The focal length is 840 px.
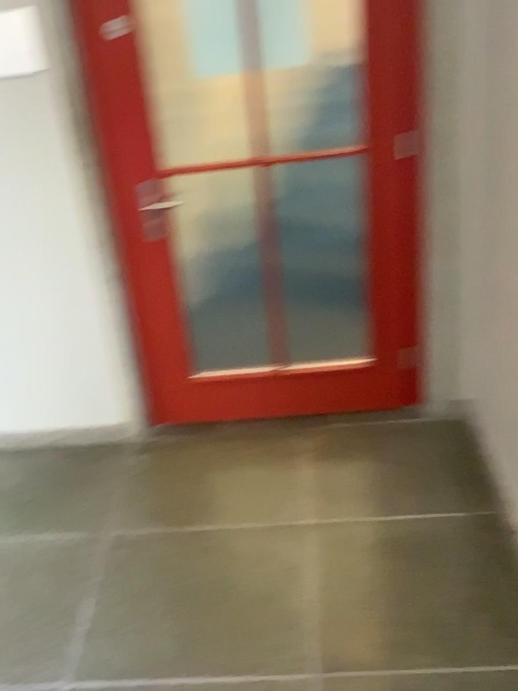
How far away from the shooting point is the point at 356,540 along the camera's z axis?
2827mm

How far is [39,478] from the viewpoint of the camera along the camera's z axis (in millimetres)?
3343

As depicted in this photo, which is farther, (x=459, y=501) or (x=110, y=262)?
(x=110, y=262)

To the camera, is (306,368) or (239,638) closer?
(239,638)

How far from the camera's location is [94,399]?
11.6 feet

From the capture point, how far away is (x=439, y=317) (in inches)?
132

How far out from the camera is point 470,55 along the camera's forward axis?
9.20ft

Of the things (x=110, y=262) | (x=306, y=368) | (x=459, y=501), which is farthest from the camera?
(x=306, y=368)

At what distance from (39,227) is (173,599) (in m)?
1.48

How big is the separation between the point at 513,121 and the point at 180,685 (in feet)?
6.18

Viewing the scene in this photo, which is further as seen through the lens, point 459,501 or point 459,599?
point 459,501

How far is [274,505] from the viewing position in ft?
10.0

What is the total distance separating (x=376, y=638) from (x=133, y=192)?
5.90 feet

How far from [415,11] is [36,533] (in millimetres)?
2260

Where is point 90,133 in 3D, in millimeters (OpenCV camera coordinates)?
(-607, -764, 3019)

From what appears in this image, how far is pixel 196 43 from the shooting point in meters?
2.95

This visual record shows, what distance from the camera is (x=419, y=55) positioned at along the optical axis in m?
2.94

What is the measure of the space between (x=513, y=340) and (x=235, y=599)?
1.19 metres

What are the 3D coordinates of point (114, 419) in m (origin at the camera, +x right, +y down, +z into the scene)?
(-0.62, 0.32, 3.56)

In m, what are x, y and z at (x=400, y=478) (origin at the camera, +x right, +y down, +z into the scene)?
(0.53, 0.49, 3.12)

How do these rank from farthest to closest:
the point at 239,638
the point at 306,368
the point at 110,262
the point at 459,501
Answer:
the point at 306,368 → the point at 110,262 → the point at 459,501 → the point at 239,638

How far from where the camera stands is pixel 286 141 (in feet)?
10.2

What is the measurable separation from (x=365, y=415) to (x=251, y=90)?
1.38m
